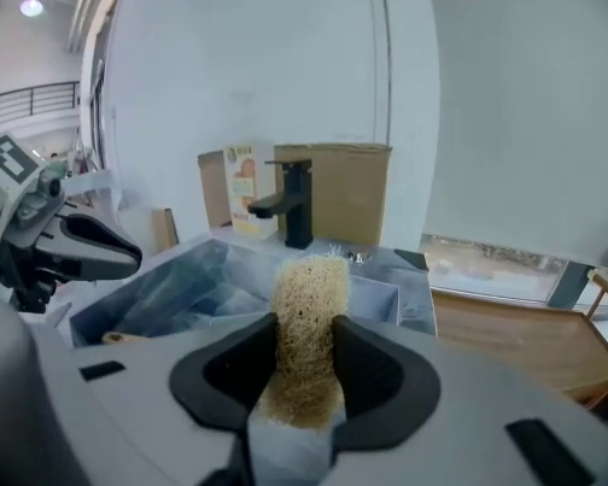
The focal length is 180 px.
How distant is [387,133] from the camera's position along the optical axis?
12.12 inches

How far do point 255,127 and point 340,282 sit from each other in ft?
1.65

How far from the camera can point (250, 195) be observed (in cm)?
35.9

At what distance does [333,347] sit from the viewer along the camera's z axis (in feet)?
0.31

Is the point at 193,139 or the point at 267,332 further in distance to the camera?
the point at 193,139

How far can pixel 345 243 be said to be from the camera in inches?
15.68

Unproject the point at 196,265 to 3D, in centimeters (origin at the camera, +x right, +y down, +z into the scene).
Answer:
(-25.0, 5.6, 39.0)

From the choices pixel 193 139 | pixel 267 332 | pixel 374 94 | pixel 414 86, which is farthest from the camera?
pixel 193 139

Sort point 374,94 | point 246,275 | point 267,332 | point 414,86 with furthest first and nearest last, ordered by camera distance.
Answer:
point 246,275, point 374,94, point 414,86, point 267,332

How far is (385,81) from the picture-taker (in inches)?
10.37

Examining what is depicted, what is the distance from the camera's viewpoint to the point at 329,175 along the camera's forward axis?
0.38m

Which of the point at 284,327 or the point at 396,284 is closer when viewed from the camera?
the point at 284,327

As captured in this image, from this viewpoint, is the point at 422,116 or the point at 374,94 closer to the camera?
the point at 422,116

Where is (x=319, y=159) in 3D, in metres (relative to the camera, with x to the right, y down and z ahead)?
(0.033, -0.181, 0.372)

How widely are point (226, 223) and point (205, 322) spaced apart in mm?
273

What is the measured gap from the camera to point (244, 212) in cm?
38.3

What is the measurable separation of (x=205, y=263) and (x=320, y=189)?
0.32 m

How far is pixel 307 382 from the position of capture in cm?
8.7

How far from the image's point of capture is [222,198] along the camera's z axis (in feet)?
1.90

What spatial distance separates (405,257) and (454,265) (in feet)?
1.16

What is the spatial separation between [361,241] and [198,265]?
0.38m

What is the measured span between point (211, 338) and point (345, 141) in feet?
1.36

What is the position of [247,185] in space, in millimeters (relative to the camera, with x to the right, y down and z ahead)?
(-115, -117, 351)
